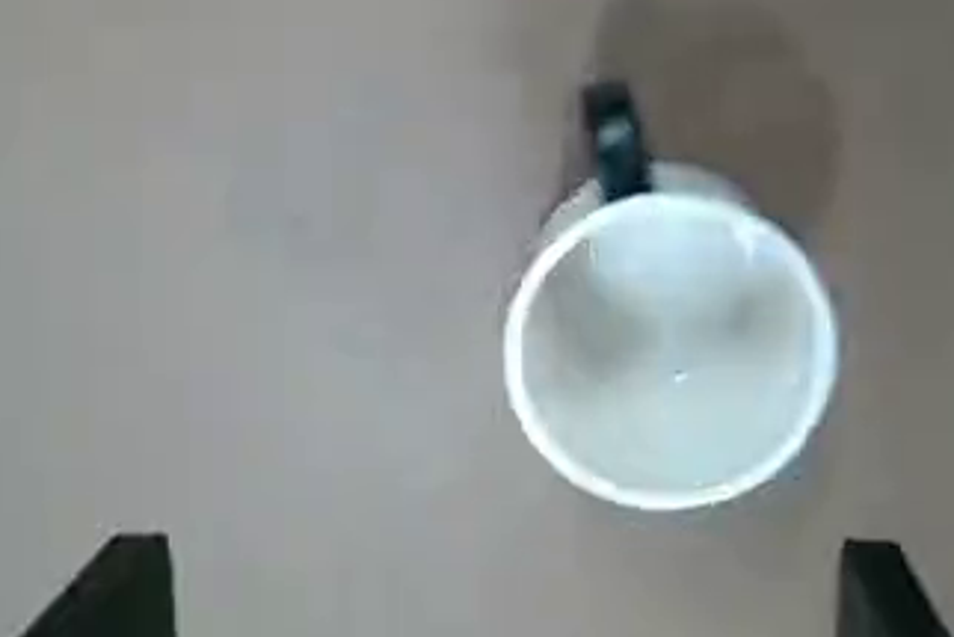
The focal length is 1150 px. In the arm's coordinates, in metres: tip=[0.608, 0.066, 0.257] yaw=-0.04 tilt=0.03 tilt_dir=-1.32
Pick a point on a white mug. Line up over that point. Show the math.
White mug: at (671, 330)
Spot straight below the gripper: (549, 269)
Error right in the image ~ 0.042 m
Error up in the image ~ -0.043 m
Image right, in the arm's axes = (cos(yaw), sin(yaw)) = (cos(-0.04), sin(-0.04)) = (0.999, -0.040)
Image up, in the arm's axes = (-sin(yaw), cos(yaw)) = (0.040, 0.999)
Move = error right * image right + error up * image up = 0.042 * (0.999, -0.040) + (-0.043) * (0.040, 0.999) = (0.040, -0.045) m
New position = tip + move = (0.608, 0.066) + (0.040, -0.045) = (0.648, 0.021) m
Length of the move = sqrt(0.040**2 + (-0.045)**2) = 0.060 m
Lined up already (within 0.02 m)? 0.060 >= 0.02, so no
